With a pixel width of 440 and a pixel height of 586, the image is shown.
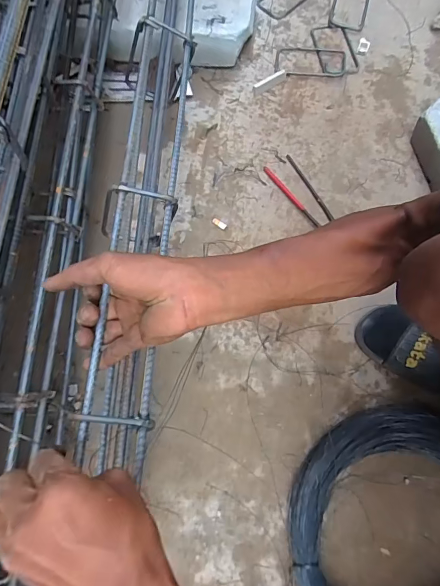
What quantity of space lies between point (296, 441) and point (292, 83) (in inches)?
26.66

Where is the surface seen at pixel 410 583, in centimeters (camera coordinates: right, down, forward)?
(25.8, 39.1, 51.1)

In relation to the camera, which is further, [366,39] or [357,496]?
[366,39]

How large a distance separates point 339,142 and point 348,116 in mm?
64

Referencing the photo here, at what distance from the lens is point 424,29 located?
31.17 inches

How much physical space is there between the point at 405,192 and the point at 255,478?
55.4cm

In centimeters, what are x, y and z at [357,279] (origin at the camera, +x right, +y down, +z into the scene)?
(13.5, -1.3, 36.9)

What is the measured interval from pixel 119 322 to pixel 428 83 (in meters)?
0.78

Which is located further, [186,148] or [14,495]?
[186,148]

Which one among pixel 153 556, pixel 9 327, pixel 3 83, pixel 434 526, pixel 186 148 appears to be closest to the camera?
pixel 153 556

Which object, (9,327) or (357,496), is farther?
(9,327)

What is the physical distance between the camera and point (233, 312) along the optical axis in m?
0.33

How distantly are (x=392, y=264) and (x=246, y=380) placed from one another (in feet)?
1.07

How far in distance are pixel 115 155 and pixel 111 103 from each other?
124 mm

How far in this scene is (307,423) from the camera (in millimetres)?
589

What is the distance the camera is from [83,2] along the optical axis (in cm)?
76.9

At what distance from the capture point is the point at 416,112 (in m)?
0.74

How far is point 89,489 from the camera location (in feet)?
0.82

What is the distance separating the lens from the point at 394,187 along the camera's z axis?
69.8cm

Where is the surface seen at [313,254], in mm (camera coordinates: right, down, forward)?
(85, -35, 346)

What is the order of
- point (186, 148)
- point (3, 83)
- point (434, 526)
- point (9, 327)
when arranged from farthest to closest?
1. point (186, 148)
2. point (9, 327)
3. point (434, 526)
4. point (3, 83)

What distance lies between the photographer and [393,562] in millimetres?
524

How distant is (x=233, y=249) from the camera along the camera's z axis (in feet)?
2.29
